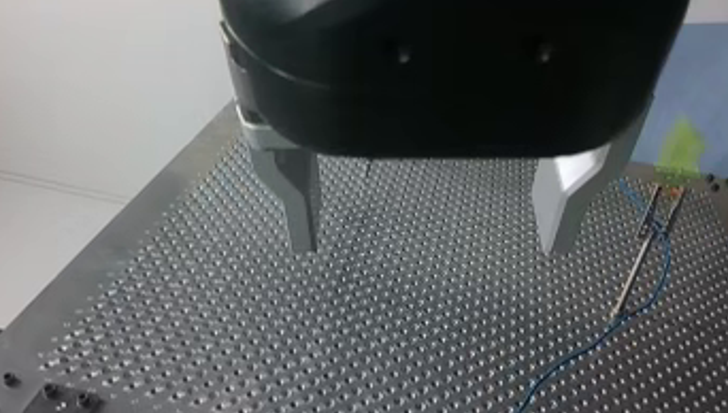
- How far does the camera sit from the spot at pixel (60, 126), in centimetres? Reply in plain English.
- In this image, the depth of the spot at pixel (60, 126) is roughly 185.4 centimetres.
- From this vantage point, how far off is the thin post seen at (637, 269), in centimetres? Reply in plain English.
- The thin post seen at (637, 269) lies at roughly 71.7 centimetres from the camera.
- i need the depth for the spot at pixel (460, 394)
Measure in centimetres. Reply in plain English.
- In this image, the depth of the spot at pixel (460, 394) is roughly 60.5 centimetres.
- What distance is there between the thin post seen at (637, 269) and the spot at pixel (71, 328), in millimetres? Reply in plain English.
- In the real scene, the thin post seen at (637, 269) and the spot at pixel (71, 328) are separated by 595 millimetres, point to point.
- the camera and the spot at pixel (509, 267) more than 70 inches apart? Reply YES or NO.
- NO.
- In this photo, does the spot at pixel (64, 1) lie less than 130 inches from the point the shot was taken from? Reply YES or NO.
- YES.
